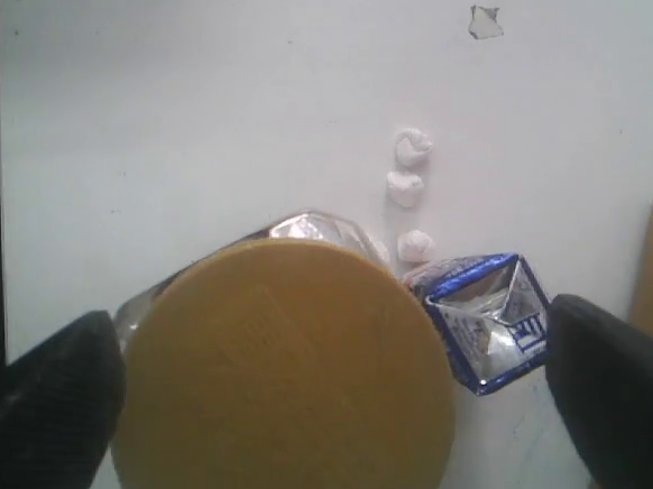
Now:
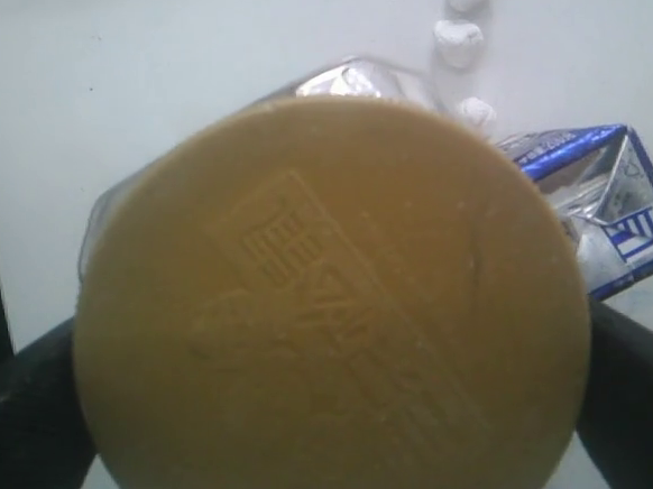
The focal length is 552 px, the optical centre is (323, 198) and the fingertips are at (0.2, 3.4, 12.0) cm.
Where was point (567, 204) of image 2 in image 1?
[480, 309]
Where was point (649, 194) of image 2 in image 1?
[536, 303]
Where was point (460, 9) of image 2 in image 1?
[406, 164]
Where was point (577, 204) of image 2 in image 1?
[487, 309]
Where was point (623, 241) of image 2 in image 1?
[521, 337]
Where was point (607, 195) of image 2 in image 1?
[507, 303]
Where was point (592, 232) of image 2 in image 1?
[499, 330]
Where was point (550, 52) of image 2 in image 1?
[474, 198]
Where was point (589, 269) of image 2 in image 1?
[498, 358]
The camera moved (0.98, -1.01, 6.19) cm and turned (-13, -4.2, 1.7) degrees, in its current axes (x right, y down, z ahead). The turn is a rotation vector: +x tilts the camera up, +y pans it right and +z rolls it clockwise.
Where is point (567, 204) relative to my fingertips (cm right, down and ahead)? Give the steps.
Same point in image 1: (480, 309)
Lens distortion: small
Corrected for the turn = (480, 309) rotated by (13, 4.2, -1.7) degrees = (523, 178)
Disparity in x = 523 - 567 = -44 px
Pixels from centre = 523 - 323 = 200 px
Depth = (focal length * move right - pixels from centre * move ahead) / disparity = (552 * 0.98 - 200 * 6.19) / (-44) = (540.96 - 1238) / (-44) = -697.04 / (-44) = 15.8 cm
Right of the camera = (x - centre x) * depth / focal length = (567 - 323) * 15.8 / 552 = 7.0 cm
Down from the camera = (y - centre y) * depth / focal length = (204 - 198) * 15.8 / 552 = 0.2 cm
From the fingertips = (right, down, depth) - fingertips = (7.0, 0.2, 15.8) - (0.2, 3.4, 12.0) = (6.8, -3.2, 3.8) cm
If I closed now, would that point be between the fingertips? no
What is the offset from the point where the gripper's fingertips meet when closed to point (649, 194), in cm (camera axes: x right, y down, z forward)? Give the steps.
Same point in image 1: (536, 303)
Lens distortion: small
Corrected for the turn = (536, 303) rotated by (13, 4.2, -1.7) degrees = (581, 171)
Disparity in x = 581 - 649 = -68 px
Pixels from centre = 581 - 323 = 258 px
Depth = (focal length * move right - pixels from centre * move ahead) / disparity = (552 * 0.98 - 258 * 6.19) / (-68) = (540.96 - 1597.02) / (-68) = -1056.06 / (-68) = 15.5 cm
Right of the camera = (x - centre x) * depth / focal length = (649 - 323) * 15.5 / 552 = 9.2 cm
Down from the camera = (y - centre y) * depth / focal length = (194 - 198) * 15.5 / 552 = -0.1 cm
From the fingertips = (right, down, depth) - fingertips = (9.2, -0.1, 15.5) - (0.2, 3.4, 12.0) = (9.0, -3.5, 3.5) cm
If I closed now, would that point be between the fingertips? no
